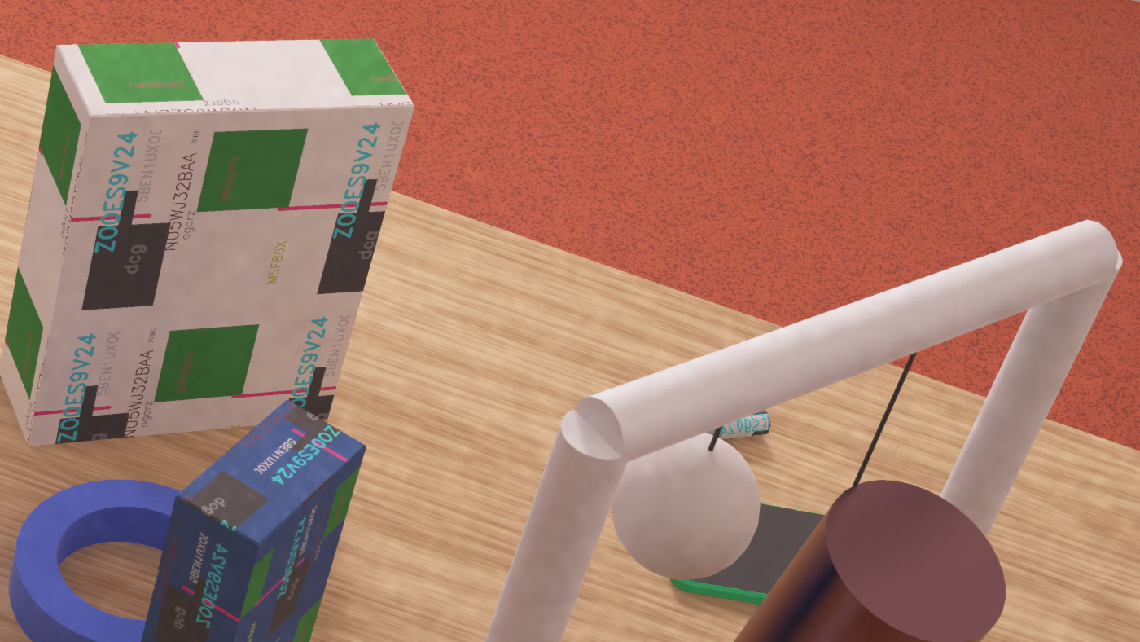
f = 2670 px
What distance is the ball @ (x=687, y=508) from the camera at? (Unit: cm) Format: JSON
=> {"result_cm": 99}
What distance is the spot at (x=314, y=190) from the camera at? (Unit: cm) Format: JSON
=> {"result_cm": 131}
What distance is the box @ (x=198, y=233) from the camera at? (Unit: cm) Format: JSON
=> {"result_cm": 130}
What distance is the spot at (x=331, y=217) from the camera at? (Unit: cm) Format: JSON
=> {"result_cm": 133}
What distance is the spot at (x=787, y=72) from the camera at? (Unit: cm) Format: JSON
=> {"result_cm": 348}
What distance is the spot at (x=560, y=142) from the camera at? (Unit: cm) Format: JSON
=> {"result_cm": 321}
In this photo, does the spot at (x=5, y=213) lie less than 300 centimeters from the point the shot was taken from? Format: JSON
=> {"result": true}
